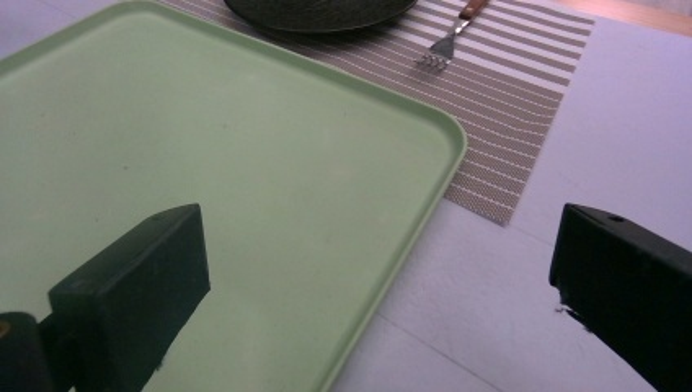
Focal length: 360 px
Taking point 490,322 as the reference, point 258,167 is farther away by 5.8 centimeters.
Point 26,26 lies at a distance from point 159,182 of about 28.2 centimeters.
The depth of point 159,182 is 23.9 centimeters.
The image puts point 48,56 at a depth of 32.2 centimeters.
The distance from point 523,231 to point 490,322 is 6.5 centimeters.
The nearer to the camera, of point 193,273 and point 523,231, is point 193,273.
